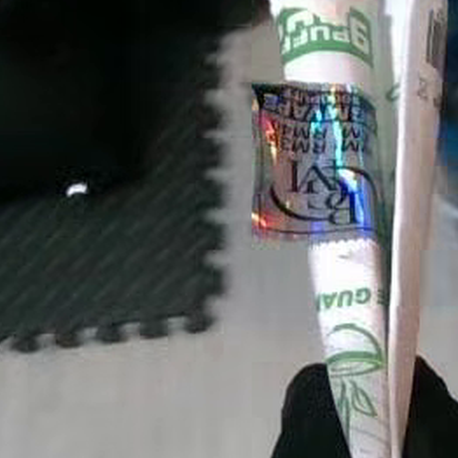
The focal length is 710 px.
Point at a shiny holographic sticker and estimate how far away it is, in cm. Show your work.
Pixel: (317, 189)
Opposite edges: (257, 161), (376, 161)
Size in pixels = 376 − 257 = 119 px
Real size ≈ 1.5 cm
Distance = focal length × real size / size in pixels = 710 × 1.5 / 119 = 8.9 cm
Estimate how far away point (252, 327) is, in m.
0.775
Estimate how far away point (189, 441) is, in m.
0.761
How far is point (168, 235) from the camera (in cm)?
82.0
